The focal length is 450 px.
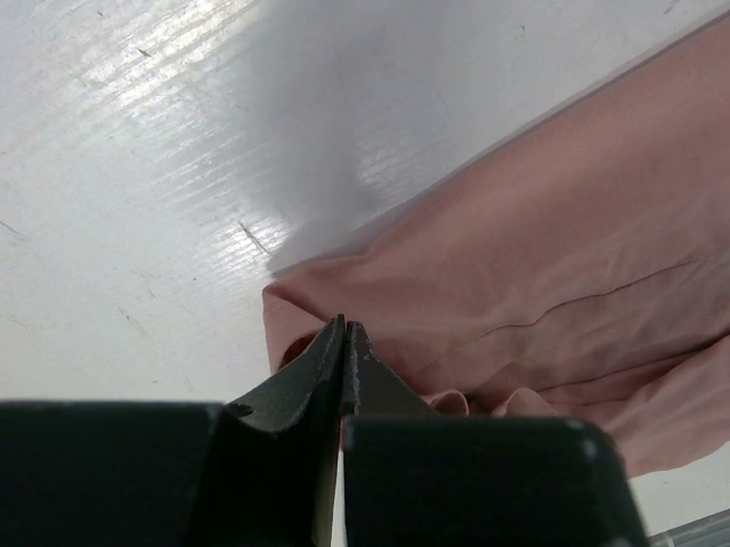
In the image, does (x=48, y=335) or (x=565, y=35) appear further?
(x=48, y=335)

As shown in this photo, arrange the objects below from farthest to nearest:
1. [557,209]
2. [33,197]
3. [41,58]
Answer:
[557,209] > [33,197] > [41,58]

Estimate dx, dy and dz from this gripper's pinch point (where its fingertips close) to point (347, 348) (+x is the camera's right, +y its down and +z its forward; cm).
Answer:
(0.2, 0.1, -3.2)

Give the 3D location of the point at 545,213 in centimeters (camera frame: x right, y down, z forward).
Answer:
(7.2, -2.5, 17.4)

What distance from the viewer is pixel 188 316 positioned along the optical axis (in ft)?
0.612

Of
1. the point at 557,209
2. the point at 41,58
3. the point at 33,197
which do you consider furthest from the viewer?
the point at 557,209

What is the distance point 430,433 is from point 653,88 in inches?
6.91

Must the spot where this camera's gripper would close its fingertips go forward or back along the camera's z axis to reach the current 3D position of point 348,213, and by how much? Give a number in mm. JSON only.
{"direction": "forward", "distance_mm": 21}

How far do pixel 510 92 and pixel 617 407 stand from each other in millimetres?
169

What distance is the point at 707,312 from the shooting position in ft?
0.713

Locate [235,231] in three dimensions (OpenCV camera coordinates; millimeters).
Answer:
(-48, -17, 169)

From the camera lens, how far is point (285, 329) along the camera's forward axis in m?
0.177

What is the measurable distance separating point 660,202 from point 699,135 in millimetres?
27

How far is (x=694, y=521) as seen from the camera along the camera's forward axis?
1.150ft

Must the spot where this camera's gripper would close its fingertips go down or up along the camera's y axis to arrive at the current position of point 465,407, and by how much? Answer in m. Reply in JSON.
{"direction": "down", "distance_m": 0.043}

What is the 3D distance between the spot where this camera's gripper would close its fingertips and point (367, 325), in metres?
0.032

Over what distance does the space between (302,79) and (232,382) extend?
13.8 centimetres

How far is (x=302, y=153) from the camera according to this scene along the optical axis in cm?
15.6

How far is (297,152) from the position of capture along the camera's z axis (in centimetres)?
15.5

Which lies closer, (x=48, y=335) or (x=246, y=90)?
(x=246, y=90)

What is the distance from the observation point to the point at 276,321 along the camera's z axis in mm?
178

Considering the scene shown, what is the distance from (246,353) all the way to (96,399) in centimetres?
7.5

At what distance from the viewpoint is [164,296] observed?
0.180 metres

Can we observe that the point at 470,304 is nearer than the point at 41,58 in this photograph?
No

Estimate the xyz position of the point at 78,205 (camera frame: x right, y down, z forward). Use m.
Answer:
(-0.100, -0.025, 0.155)

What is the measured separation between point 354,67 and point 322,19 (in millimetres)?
17

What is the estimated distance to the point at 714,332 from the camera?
0.226 meters
